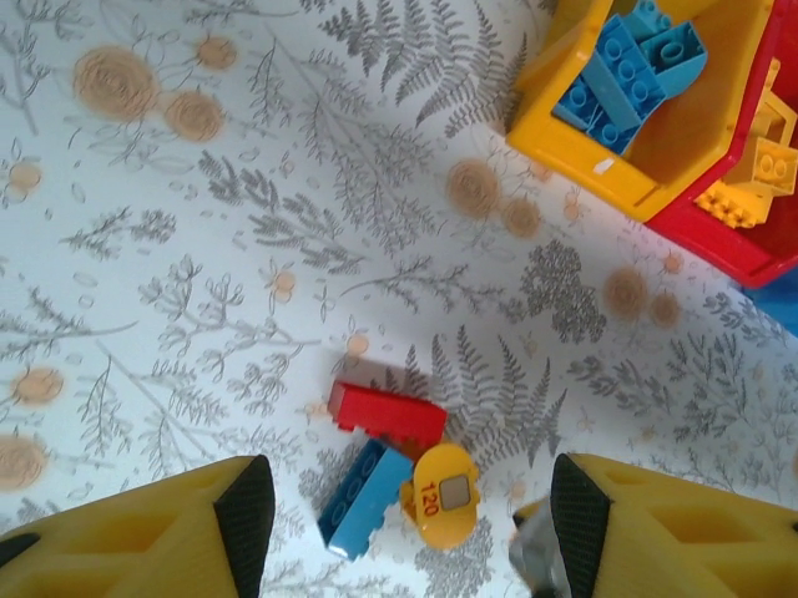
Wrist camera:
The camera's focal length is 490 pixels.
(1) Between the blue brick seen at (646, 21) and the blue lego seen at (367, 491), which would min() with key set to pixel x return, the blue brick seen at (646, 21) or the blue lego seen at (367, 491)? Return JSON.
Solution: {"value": "the blue lego"}
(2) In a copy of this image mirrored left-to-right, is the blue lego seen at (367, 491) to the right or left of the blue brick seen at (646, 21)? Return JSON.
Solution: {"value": "right"}
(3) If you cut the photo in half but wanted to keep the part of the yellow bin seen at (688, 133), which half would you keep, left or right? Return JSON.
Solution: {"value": "right"}
